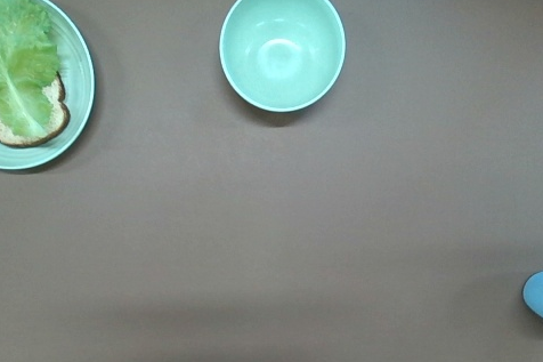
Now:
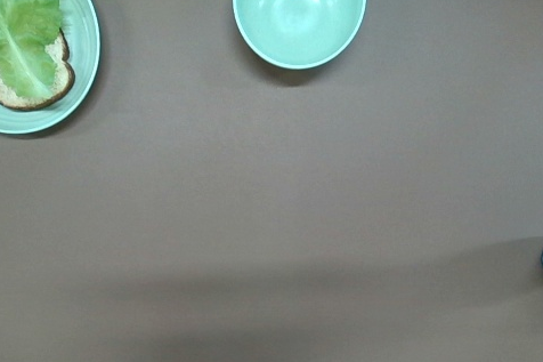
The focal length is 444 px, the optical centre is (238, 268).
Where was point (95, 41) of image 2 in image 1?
[89, 83]
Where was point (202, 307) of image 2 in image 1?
[189, 339]
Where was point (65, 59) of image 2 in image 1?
[61, 100]
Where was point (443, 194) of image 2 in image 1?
[424, 230]
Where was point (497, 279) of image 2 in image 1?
[480, 313]
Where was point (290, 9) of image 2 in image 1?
[275, 56]
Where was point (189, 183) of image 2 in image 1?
[178, 217]
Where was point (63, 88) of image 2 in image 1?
[58, 127]
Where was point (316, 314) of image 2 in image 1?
[301, 346]
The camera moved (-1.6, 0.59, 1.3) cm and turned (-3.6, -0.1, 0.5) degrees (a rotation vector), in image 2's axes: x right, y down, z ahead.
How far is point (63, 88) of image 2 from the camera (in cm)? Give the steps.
In image 1: (58, 127)
Lens distortion: small
With the camera's turn undone = (58, 127) rotated by (3.6, 0.1, -0.5) degrees = (54, 97)
Shift in x = 54 - 63 = -9 px, too small to triangulate
Depth ≈ 48.5 cm
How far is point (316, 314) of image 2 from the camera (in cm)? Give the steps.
In image 1: (301, 346)
Lens distortion: small
With the camera's turn undone = (301, 346) rotated by (3.6, 0.1, -0.5) degrees = (302, 317)
Shift in x = 302 - 316 = -14 px
Pixels from centre = 302 - 238 = 64 px
Depth = (focal length × move right - pixels from centre × move ahead) / shift = (444 × (-1.6) - 64 × 1.3) / (-14) = (-710.4 - 83.2) / (-14) = -793.6 / (-14) = 56.7 cm
